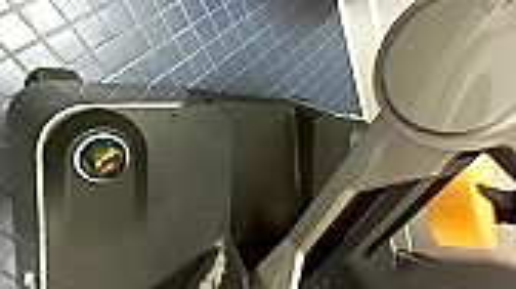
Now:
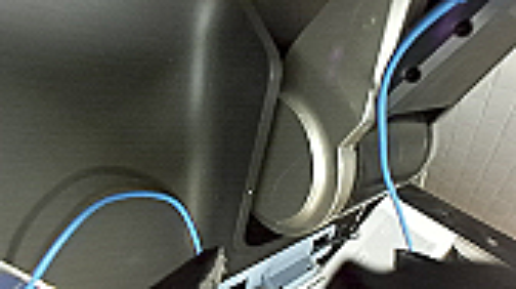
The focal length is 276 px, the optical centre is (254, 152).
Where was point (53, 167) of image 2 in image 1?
out of view
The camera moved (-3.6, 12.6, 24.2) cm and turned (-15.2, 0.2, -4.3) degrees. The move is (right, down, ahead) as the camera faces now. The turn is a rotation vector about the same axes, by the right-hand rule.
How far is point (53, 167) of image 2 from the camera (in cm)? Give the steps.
In image 1: out of view, so can't triangulate
Estimated depth: about 15.1 cm
